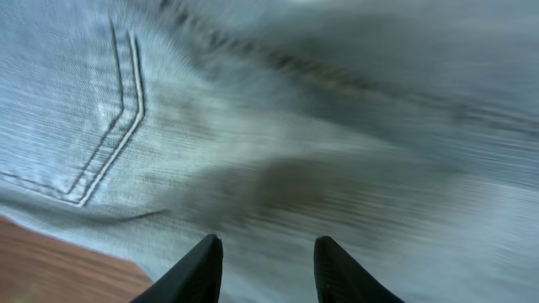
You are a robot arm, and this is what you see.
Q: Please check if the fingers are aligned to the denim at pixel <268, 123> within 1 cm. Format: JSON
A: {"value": false}
